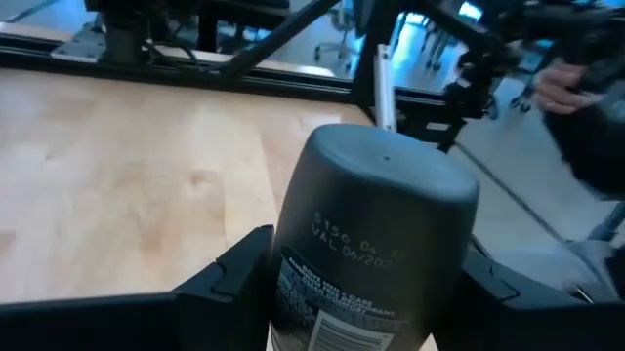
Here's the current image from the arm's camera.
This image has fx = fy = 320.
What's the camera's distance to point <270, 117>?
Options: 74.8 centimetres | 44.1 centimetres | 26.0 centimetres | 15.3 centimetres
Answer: 44.1 centimetres
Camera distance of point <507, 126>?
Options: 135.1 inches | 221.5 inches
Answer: 135.1 inches
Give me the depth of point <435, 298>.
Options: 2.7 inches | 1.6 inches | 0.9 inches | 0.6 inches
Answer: 2.7 inches
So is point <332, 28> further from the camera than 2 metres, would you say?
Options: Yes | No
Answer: Yes
